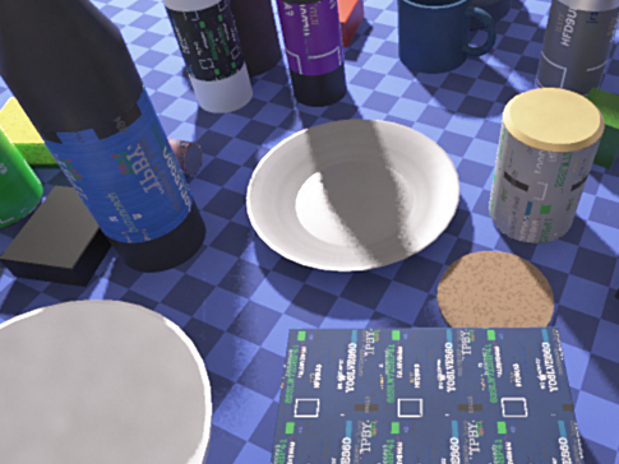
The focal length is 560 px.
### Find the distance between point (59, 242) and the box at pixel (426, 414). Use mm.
roughly 341 mm

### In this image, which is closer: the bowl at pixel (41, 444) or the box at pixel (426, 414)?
the box

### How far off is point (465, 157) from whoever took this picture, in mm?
roughly 539 mm

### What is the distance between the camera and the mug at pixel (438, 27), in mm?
roughly 592 mm

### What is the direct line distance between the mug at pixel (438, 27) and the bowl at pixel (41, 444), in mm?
roughly 517 mm

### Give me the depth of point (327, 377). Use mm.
roughly 342 mm

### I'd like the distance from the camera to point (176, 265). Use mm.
roughly 498 mm

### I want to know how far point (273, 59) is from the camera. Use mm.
roughly 675 mm

